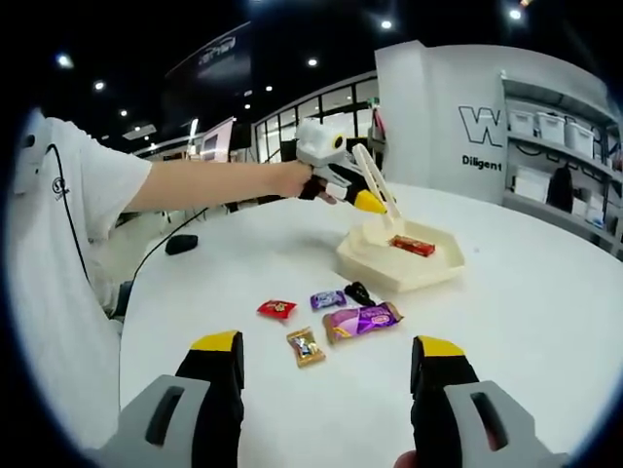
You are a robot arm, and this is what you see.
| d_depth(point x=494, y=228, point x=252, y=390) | 0.291 m |
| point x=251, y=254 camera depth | 0.385 m |
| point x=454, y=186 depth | 2.118 m |
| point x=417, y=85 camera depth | 1.773 m |
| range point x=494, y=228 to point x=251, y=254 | 0.625 m |
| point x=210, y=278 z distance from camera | 0.313 m |
